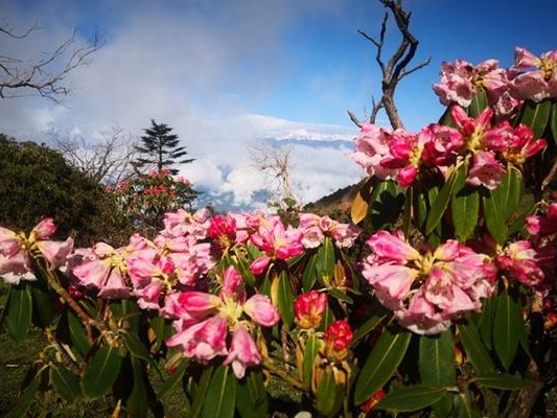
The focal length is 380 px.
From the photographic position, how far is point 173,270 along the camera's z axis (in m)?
1.08

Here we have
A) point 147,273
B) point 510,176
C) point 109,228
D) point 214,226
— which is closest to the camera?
point 510,176

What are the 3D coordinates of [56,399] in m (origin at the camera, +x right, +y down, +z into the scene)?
(-1.79, 1.54, 3.02)

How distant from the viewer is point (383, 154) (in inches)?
41.8

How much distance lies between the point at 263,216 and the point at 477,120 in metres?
0.81

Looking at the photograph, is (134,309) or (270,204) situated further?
(270,204)

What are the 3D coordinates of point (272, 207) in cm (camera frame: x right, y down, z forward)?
(-20, -5, 1194)

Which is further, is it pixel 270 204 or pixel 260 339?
pixel 270 204

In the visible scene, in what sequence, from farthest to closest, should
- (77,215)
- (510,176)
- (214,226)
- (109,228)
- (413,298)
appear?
(77,215), (109,228), (214,226), (510,176), (413,298)

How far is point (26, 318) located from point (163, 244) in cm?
41

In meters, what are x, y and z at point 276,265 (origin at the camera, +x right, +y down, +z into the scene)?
(-0.01, 0.17, 1.15)

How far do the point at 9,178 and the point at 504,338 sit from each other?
12.8 metres

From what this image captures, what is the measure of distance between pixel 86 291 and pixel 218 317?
26.4 inches

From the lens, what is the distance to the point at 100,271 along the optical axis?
1048 millimetres

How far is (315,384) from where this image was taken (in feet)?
2.68

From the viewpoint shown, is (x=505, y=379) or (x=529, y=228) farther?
(x=529, y=228)

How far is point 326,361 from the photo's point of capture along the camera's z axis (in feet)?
2.70

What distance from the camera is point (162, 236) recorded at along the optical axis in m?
1.41

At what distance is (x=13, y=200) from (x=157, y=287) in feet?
39.6

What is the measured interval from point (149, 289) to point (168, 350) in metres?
0.22

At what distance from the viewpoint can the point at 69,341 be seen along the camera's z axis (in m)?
1.07

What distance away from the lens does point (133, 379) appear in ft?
3.11

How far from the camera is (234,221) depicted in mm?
1277
